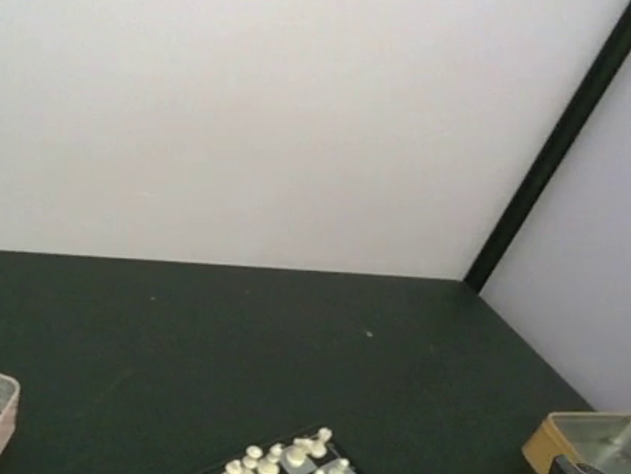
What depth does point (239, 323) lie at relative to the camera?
73.2 cm

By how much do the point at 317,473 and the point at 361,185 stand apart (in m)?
0.486

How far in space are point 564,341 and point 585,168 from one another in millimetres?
277

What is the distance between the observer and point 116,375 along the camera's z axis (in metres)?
0.579

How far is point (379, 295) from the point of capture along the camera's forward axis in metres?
0.931

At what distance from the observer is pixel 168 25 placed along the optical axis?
66.4 cm

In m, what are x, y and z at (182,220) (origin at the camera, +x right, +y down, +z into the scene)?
(-0.181, -0.021, 0.811)

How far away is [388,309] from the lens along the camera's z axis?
0.903 m

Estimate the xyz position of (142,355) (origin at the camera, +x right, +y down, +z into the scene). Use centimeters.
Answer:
(-18.3, 12.5, 61.7)

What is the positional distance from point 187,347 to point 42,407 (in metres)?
0.180

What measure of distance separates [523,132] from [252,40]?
0.498 metres

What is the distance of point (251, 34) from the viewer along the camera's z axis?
0.712m

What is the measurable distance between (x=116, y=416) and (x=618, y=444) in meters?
0.648

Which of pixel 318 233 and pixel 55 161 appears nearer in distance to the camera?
pixel 55 161

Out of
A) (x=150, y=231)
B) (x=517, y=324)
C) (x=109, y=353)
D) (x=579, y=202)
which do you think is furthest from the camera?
(x=517, y=324)

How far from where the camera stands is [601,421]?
773 mm

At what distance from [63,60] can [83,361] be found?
12.61 inches

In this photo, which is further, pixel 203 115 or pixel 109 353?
pixel 203 115

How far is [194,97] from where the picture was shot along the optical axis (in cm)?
72.3

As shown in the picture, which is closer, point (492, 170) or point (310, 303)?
point (310, 303)

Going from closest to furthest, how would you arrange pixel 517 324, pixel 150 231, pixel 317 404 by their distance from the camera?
pixel 317 404 → pixel 150 231 → pixel 517 324

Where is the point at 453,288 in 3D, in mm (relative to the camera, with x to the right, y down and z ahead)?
(235, 90, 1052)

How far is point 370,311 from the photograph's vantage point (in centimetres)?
87.8
